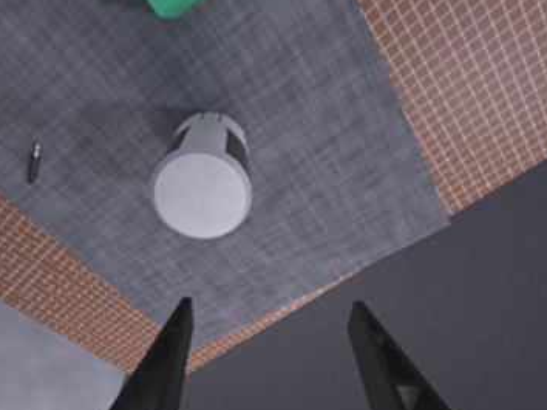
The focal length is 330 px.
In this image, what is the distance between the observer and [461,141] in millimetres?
361

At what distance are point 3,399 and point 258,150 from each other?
54.6 cm

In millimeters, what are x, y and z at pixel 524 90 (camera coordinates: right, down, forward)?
(228, -102, 344)

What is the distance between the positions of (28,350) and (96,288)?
27.5 centimetres

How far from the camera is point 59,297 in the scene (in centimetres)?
40.4

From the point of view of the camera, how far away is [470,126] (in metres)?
0.35

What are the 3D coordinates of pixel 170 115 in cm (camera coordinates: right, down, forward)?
(-10.0, -8.3, 31.5)

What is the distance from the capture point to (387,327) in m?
1.66

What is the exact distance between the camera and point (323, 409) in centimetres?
195.4

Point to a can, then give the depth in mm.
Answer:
(204,177), 230 mm

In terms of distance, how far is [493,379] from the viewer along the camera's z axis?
6.316ft

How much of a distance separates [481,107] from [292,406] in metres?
2.05

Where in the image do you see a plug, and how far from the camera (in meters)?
[33, 166], 0.314 meters

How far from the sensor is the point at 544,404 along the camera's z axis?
6.825 feet

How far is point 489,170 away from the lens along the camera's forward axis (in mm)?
379
